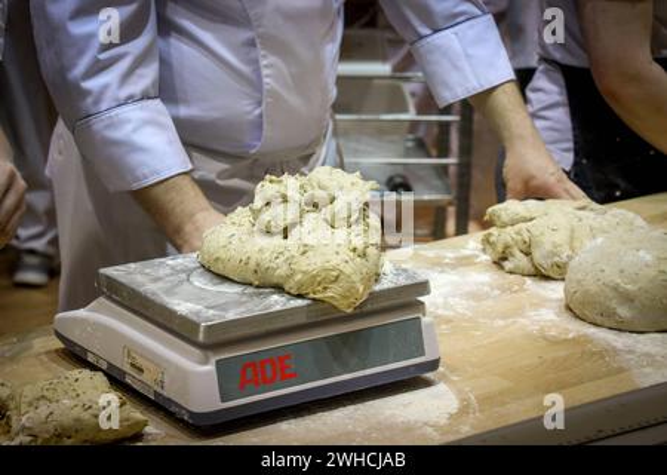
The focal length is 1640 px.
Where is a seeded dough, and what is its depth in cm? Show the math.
Pixel: (303, 238)
Edge pixels: (203, 242), (380, 235)
Size in the image = sqrt((380 - 203)**2 + (242 - 235)**2) = 177 px
True size ~ 21.3 cm
Depth = focal length * true size / size in the image = 1640 * 21.3 / 177 = 197.4 cm
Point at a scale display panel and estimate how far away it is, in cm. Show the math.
Pixel: (319, 359)
Edge pixels: (218, 382), (423, 336)
Size in the image = sqrt((423 - 218)**2 + (382 - 336)**2) = 210 px
True size ~ 23.8 cm
Depth = focal length * true size / size in the image = 1640 * 23.8 / 210 = 185.9 cm
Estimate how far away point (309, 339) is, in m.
1.856
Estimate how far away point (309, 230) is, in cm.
199.3
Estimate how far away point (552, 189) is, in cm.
260.0
